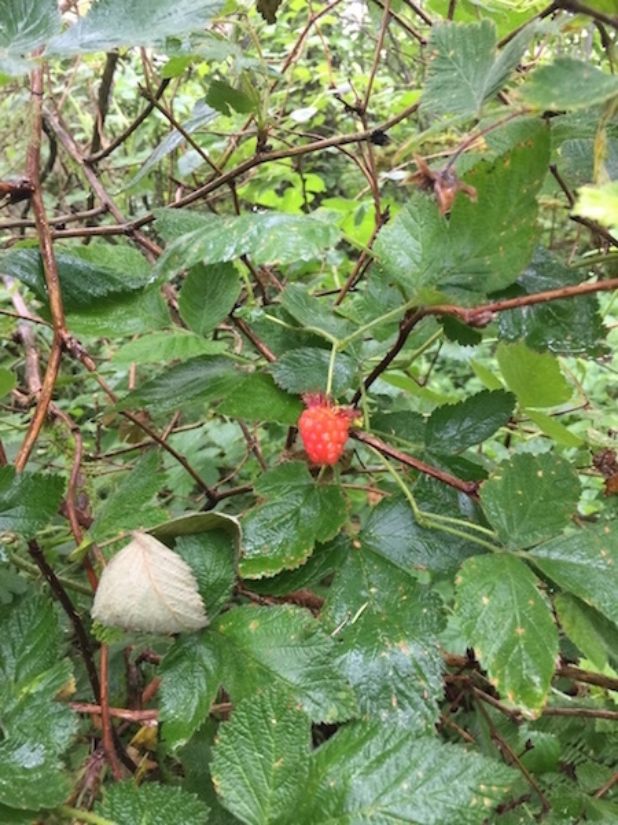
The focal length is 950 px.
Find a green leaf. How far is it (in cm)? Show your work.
Pixel: (387, 638)
Edges: (355, 539), (416, 730)
Size in the image = sqrt((416 - 355)**2 + (730 - 539)**2) = 201 px
Physical size ~ 6.5 cm
Distance = focal length * physical size / size in the image = 950 * 6.5 / 201 = 30.7 cm
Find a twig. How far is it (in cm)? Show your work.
Pixel: (48, 275)
Edges: (24, 468), (40, 66)
Size in the image = sqrt((40 - 24)**2 + (468 - 66)**2) = 402 px
Physical size ~ 14.2 cm
Distance = focal length * physical size / size in the image = 950 * 14.2 / 402 = 33.6 cm
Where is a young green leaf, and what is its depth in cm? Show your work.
Pixel: (398, 780)
Edges: (311, 777), (514, 780)
Size in the image = sqrt((514 - 311)**2 + (780 - 777)**2) = 203 px
Physical size ~ 5.8 cm
Distance = focal length * physical size / size in the image = 950 * 5.8 / 203 = 27.1 cm
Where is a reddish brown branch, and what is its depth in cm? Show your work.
Pixel: (69, 612)
Edges: (33, 539), (99, 700)
Size in the image = sqrt((99 - 33)**2 + (700 - 539)**2) = 174 px
Physical size ~ 6.3 cm
Distance = focal length * physical size / size in the image = 950 * 6.3 / 174 = 34.4 cm
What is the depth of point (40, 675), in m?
0.314
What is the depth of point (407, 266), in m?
0.326
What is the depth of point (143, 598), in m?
0.300
